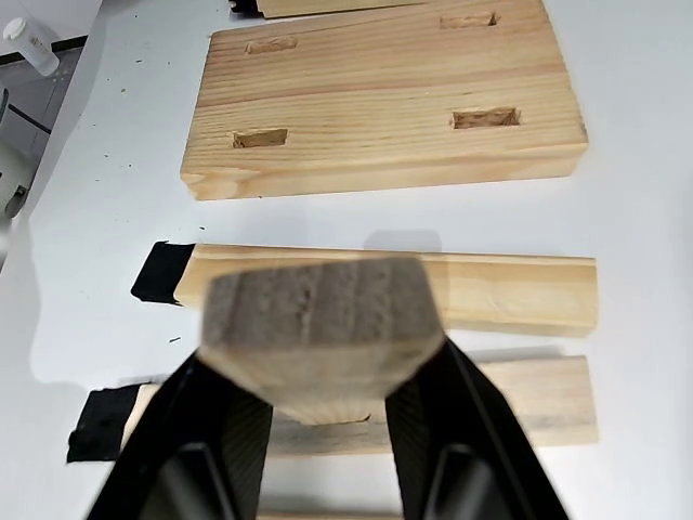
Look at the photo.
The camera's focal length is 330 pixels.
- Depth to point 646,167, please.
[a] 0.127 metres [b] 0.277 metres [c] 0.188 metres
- [c] 0.188 metres
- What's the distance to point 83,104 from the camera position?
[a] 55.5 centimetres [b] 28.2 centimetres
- [b] 28.2 centimetres
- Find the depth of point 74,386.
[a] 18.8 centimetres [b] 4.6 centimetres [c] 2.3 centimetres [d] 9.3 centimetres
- [a] 18.8 centimetres
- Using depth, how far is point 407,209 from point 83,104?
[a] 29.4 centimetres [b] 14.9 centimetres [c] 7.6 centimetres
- [a] 29.4 centimetres
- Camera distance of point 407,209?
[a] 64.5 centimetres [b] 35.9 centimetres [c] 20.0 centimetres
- [c] 20.0 centimetres
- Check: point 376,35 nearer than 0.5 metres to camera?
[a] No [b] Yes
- [b] Yes
